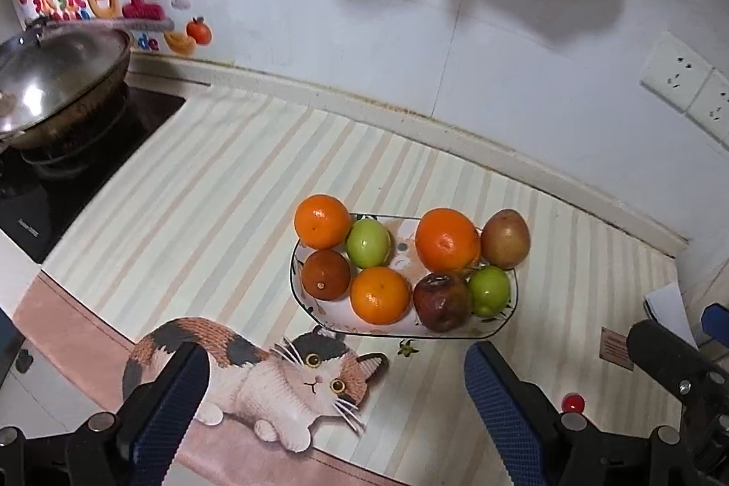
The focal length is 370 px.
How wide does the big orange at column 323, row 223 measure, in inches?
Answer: 2.3 in.
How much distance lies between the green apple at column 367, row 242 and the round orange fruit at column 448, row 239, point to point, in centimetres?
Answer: 8.9 cm.
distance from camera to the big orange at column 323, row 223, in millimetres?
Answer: 397 mm.
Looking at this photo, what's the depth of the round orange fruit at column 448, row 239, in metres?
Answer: 0.390 m.
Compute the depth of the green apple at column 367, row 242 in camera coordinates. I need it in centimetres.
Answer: 40.8 cm.
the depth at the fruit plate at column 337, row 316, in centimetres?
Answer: 40.2 cm.
